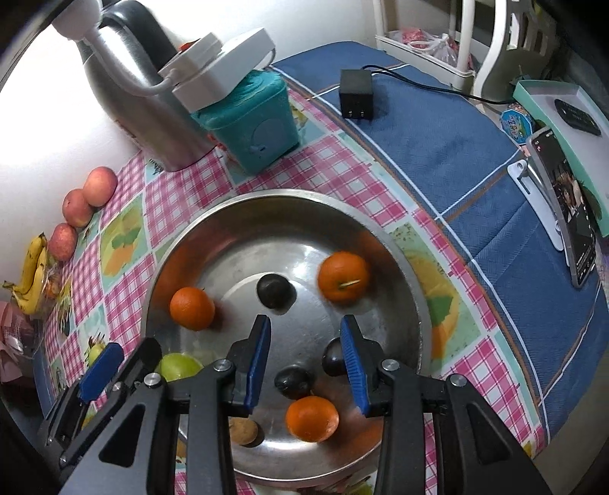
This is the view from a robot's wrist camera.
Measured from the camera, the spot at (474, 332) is 14.4 cm away.
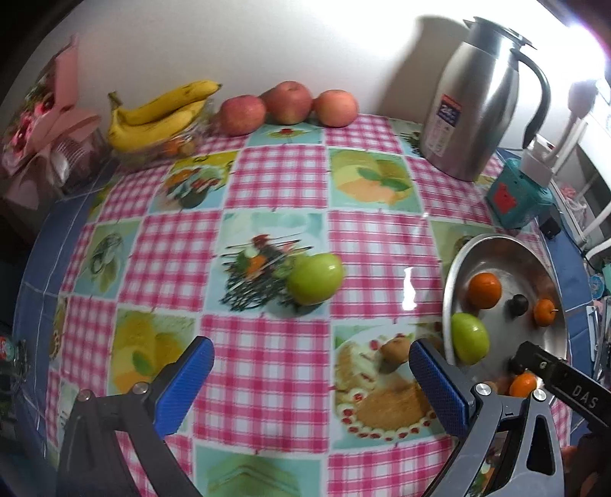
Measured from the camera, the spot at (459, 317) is 18.1 cm away.
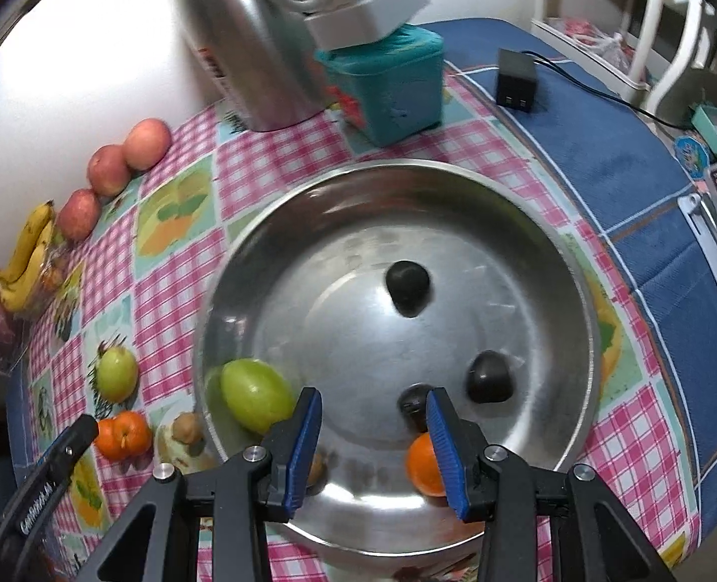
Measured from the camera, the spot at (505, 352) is 16.3 cm away.
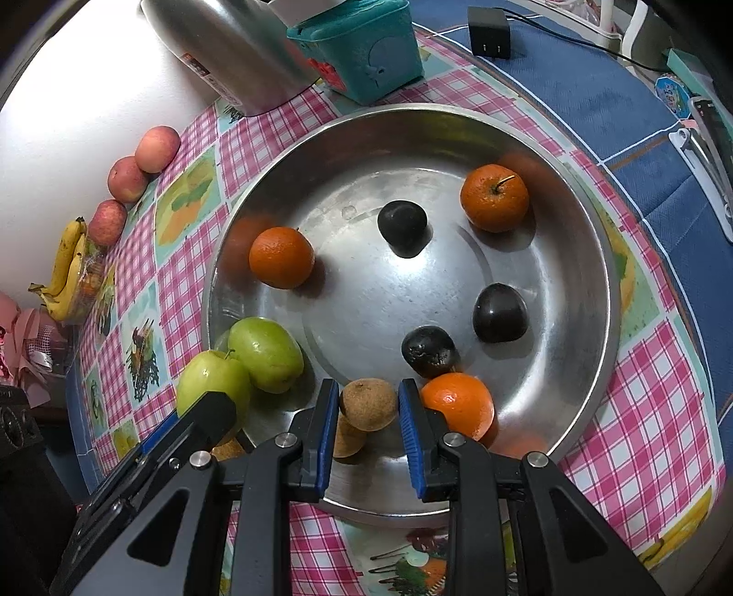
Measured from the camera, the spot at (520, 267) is 13.4 cm away.
